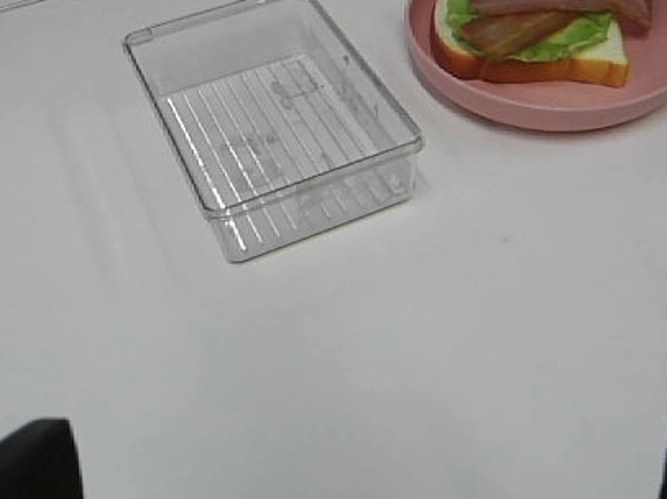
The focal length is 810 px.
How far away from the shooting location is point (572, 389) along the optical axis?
403 millimetres

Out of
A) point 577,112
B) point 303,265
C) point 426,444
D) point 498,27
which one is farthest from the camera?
point 498,27

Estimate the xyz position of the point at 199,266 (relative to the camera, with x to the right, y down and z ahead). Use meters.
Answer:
(-0.078, 0.010, 0.477)

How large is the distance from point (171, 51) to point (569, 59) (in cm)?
27.1

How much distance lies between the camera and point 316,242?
18.99 inches

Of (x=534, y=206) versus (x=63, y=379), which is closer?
(x=63, y=379)

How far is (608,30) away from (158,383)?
37.7cm

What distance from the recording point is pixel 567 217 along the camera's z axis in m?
0.480

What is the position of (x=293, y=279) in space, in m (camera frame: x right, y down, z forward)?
(-0.023, 0.017, 0.465)

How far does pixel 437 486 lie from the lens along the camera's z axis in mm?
375

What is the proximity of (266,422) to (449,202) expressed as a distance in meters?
0.180

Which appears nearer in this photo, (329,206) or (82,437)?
(82,437)

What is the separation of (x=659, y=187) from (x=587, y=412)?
0.170 meters

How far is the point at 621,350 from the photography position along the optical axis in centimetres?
41.6

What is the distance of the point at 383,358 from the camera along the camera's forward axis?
0.424 m

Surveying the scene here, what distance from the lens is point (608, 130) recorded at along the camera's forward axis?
1.732ft

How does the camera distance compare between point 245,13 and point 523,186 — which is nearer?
point 523,186

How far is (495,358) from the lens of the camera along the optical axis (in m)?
0.418

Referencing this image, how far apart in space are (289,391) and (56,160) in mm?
246

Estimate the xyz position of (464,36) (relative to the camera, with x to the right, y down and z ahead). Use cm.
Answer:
(9.0, -14.7, 55.9)

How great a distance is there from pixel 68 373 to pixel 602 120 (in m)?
0.353

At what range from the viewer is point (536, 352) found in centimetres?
41.9

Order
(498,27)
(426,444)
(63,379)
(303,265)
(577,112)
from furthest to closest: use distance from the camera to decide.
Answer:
(498,27) → (577,112) → (303,265) → (63,379) → (426,444)
